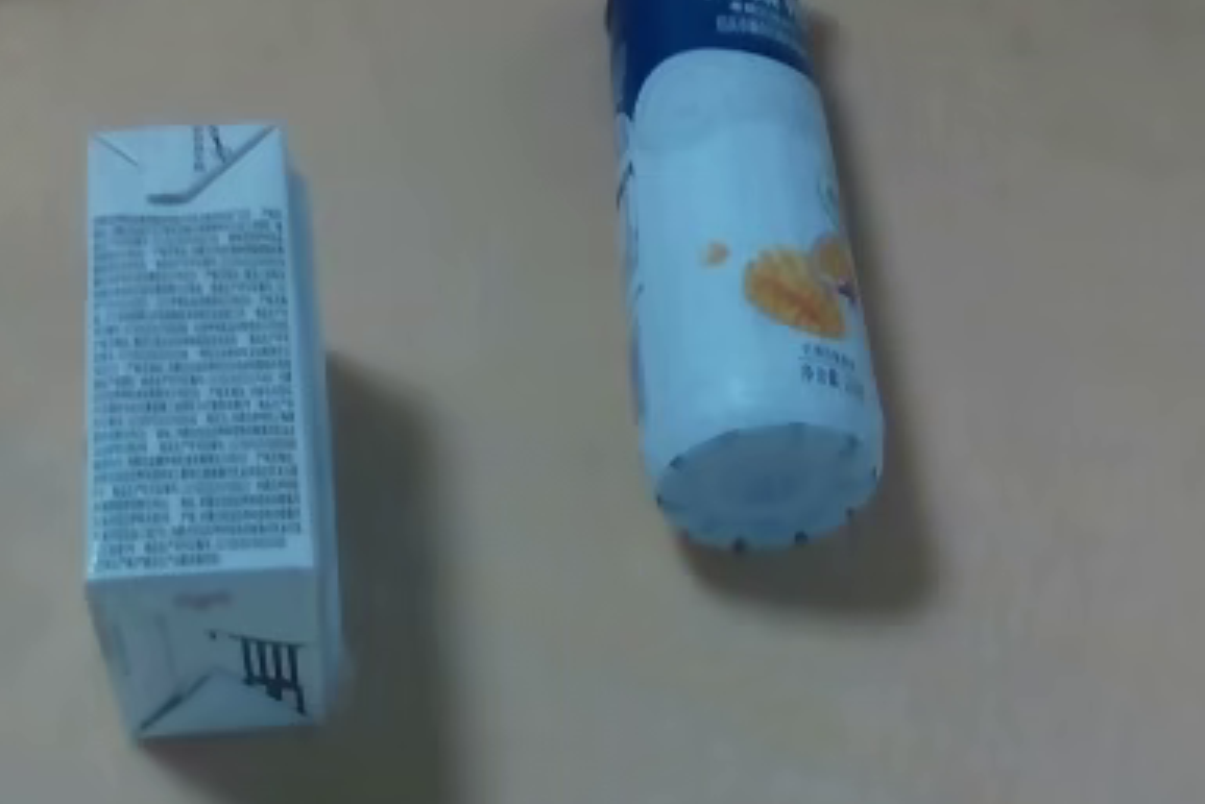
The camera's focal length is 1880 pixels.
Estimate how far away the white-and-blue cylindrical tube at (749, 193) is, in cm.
41.0
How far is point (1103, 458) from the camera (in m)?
0.44
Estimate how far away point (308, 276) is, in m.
0.38
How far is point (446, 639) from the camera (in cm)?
40.6
